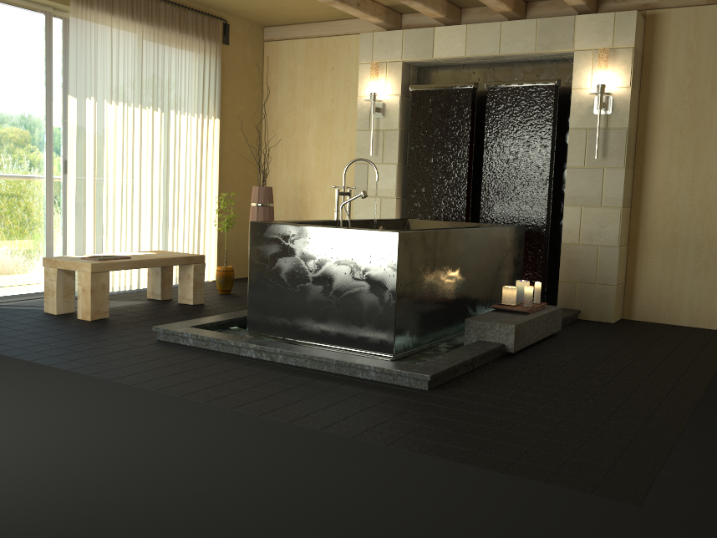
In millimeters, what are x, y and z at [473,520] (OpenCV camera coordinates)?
(343, 752, 2205)

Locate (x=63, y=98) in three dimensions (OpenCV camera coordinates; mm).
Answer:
(-2405, -1396, 6103)

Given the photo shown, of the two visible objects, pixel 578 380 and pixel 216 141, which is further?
pixel 216 141

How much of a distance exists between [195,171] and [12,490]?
16.8 ft

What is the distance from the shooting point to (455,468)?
263cm

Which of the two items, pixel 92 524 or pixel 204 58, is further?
pixel 204 58

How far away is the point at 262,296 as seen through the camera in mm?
4643

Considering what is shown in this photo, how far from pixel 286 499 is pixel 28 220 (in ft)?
14.6

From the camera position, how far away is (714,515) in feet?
7.56

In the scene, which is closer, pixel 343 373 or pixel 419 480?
pixel 419 480

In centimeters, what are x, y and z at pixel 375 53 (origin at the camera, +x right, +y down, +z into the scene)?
(16, -199, 682)

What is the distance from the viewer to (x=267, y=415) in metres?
3.16

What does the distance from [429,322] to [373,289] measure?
52 cm

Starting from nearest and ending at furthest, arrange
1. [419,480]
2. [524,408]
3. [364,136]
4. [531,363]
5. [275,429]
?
[419,480], [275,429], [524,408], [531,363], [364,136]

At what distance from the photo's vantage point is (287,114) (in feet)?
25.5

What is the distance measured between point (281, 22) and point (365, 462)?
6.00 metres

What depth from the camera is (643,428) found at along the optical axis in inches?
124

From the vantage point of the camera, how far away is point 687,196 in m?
5.81

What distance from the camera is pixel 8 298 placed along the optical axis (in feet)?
19.1

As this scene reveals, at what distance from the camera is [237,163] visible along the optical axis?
25.3 feet

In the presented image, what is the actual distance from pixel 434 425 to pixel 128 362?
1808mm

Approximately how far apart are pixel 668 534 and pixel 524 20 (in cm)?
485

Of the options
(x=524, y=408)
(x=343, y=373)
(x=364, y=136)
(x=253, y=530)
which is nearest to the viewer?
(x=253, y=530)
